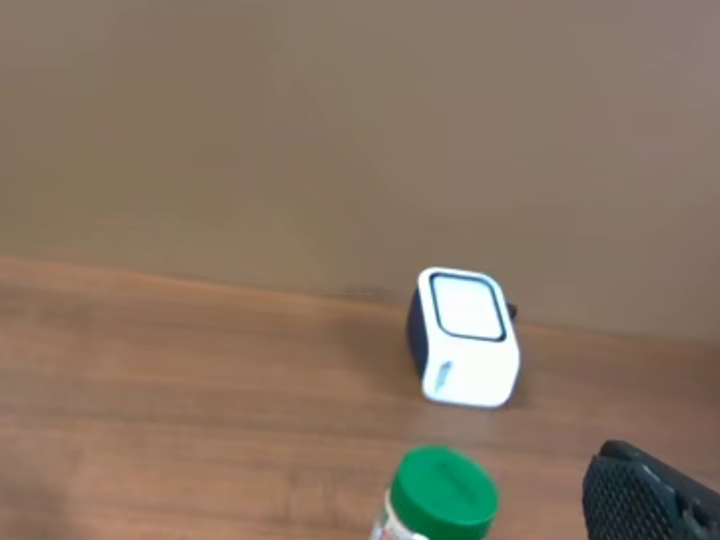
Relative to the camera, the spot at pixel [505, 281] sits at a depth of 800 millimetres.
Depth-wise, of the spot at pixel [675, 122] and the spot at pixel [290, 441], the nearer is the spot at pixel [290, 441].
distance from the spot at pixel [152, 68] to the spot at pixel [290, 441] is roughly 379 millimetres
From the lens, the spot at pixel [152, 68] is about 613 millimetres away.
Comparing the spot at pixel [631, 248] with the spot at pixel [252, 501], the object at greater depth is the spot at pixel [631, 248].
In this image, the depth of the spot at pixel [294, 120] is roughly 663 millimetres.
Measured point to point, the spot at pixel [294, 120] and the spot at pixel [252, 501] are 374 millimetres apart.
